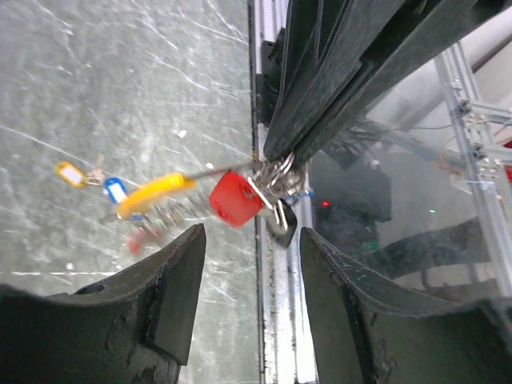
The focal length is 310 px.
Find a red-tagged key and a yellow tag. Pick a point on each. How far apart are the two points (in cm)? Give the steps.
Red-tagged key: at (235, 202), depth ~ 13.5 cm
Yellow tag: at (65, 168), depth ~ 44.7 cm
Gap in the image plane ~ 26.8 cm
Depth gap = 44.7 - 13.5 = 31.2 cm
Total distance = sqrt(gap in the image plane**2 + depth gap**2) = sqrt(26.8**2 + 31.2**2) = 41.1 cm
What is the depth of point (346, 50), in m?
0.097
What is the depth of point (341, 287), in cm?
8.4
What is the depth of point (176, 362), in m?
0.102
